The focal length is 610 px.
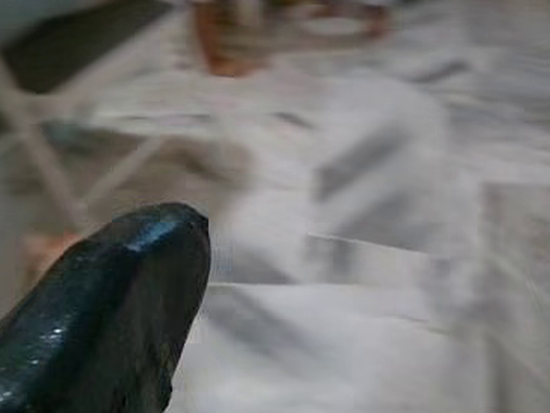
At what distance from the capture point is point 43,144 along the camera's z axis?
3.178ft

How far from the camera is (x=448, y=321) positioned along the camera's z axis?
1058 millimetres

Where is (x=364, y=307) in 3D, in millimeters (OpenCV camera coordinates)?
(163, 182, 1093)

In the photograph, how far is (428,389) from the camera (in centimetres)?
96.2

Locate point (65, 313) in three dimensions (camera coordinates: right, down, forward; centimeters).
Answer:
(-2.2, 1.1, 6.8)

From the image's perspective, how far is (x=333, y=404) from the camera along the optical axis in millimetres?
956

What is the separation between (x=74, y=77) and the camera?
0.964 meters

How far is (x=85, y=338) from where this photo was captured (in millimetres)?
66

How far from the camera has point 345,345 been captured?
1.034 meters

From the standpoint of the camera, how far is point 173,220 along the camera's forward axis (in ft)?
0.303

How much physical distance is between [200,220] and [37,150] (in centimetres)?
92.2

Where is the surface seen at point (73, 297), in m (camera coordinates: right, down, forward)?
(-0.022, 0.010, 0.070)

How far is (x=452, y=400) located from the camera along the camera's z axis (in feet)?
3.095
